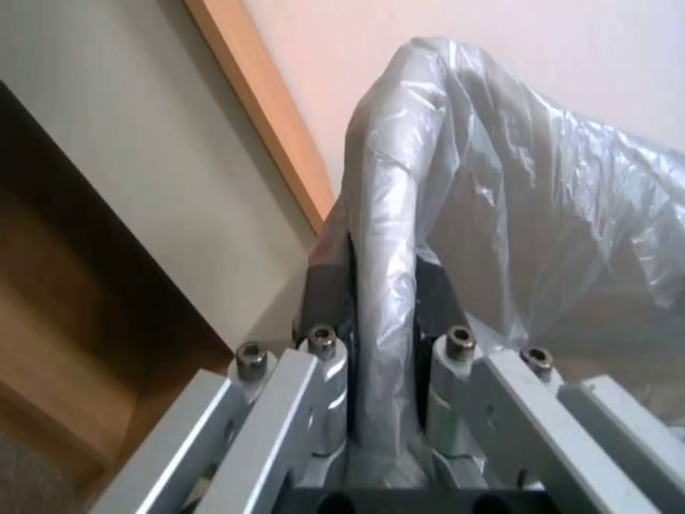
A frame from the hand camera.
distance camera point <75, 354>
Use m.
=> 0.46
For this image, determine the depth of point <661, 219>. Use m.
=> 0.16
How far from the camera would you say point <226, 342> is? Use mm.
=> 409
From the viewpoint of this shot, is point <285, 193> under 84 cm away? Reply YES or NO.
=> YES.
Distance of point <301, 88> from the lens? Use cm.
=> 62
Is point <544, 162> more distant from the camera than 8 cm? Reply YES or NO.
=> YES.
